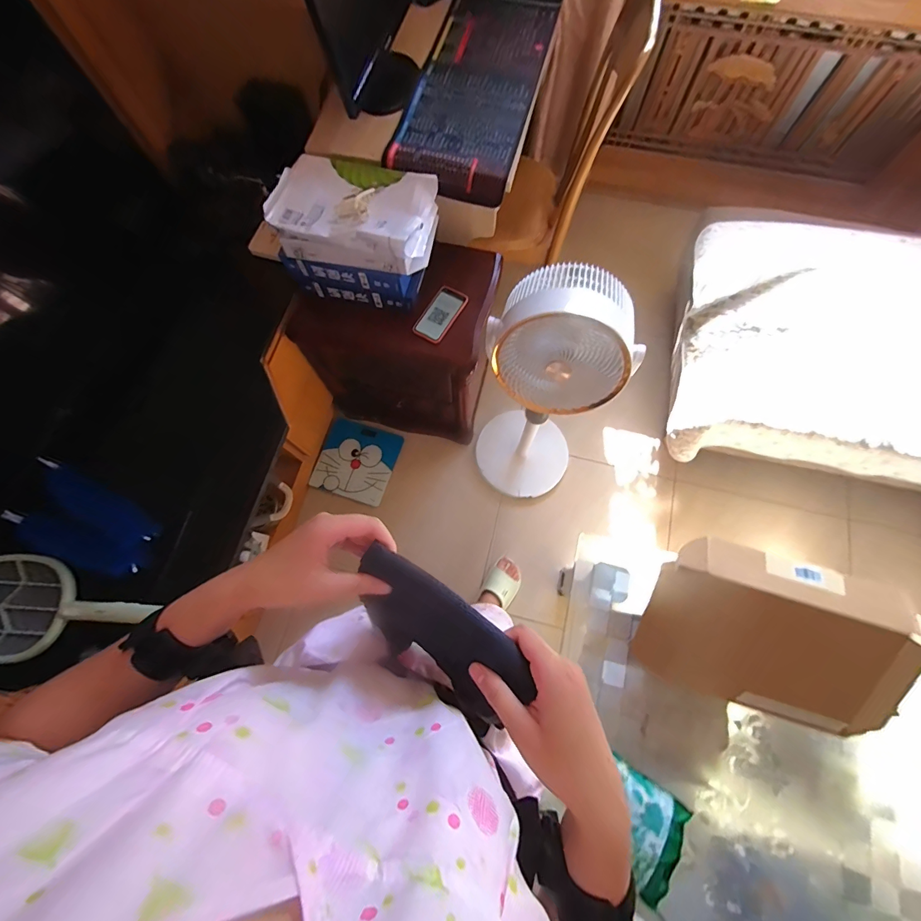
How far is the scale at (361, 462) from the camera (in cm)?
145.8
